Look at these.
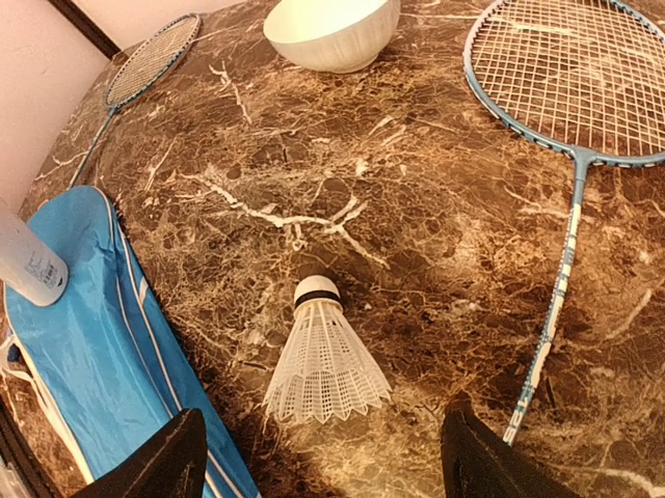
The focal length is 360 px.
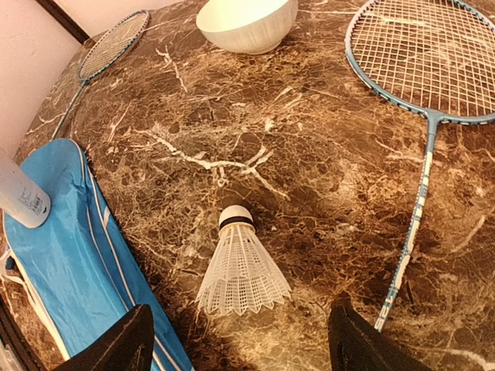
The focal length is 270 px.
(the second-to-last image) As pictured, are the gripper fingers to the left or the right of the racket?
left
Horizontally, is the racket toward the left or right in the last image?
right
